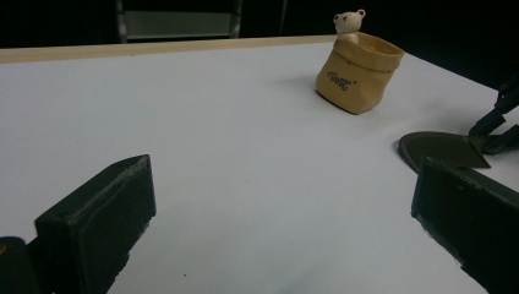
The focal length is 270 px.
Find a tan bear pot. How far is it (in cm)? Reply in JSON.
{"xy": [355, 74], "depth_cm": 30.0}
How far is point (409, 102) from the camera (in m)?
0.394
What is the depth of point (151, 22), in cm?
152.9
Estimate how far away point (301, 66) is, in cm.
42.1
